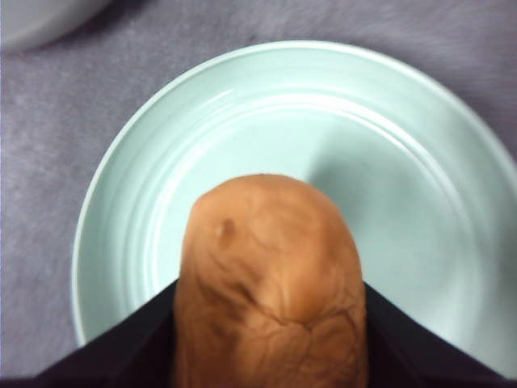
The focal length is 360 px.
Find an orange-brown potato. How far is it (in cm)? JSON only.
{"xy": [270, 309], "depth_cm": 8.0}
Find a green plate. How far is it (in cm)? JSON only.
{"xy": [340, 117], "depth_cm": 16.9}
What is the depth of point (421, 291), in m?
0.154
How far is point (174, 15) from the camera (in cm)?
20.9
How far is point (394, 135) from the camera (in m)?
0.161
